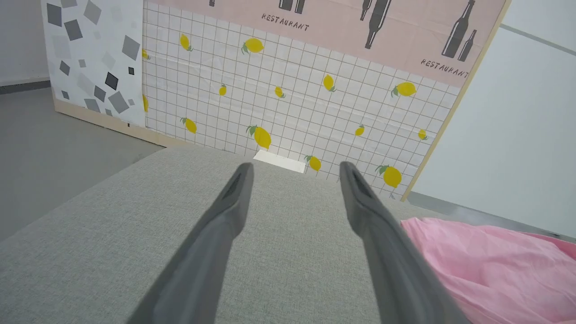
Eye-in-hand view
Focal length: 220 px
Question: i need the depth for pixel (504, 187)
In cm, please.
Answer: 107.5 centimetres

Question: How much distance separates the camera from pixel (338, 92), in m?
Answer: 0.876 metres

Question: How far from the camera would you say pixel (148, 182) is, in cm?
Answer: 34.5 centimetres

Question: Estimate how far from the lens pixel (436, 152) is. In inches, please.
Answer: 41.9 inches

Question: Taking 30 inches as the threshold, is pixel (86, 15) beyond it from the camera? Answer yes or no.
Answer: Yes

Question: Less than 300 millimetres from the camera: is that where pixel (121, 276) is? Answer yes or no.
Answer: Yes

